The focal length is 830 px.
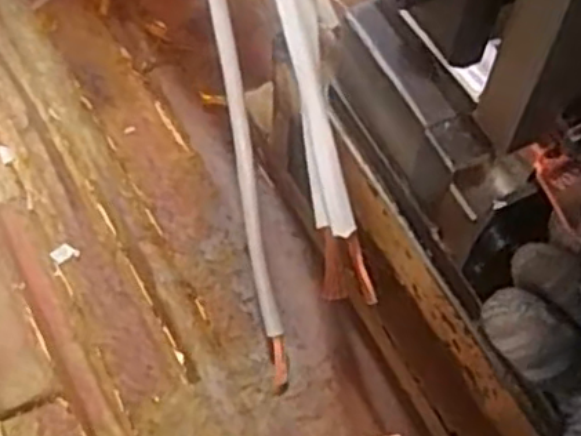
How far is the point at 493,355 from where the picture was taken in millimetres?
240

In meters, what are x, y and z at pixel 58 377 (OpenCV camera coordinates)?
(-0.092, 0.063, 0.318)

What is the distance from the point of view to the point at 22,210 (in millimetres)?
356

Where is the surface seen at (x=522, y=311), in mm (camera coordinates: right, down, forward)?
(54, 22, 197)

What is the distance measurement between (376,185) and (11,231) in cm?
16.8

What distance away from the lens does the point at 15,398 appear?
313 millimetres

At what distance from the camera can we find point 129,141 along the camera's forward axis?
1.236 ft

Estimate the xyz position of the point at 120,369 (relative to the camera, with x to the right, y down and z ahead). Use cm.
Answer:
(-6.8, 6.0, 32.1)

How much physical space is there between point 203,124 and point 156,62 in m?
0.045

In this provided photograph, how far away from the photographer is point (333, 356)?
32.7 centimetres

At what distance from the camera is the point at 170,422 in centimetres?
31.0

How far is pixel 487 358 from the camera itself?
24.1 cm

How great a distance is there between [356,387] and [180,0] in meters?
0.216

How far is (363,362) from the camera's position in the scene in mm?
325

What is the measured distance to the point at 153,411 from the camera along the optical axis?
1.023ft

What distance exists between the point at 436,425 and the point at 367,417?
0.026 m
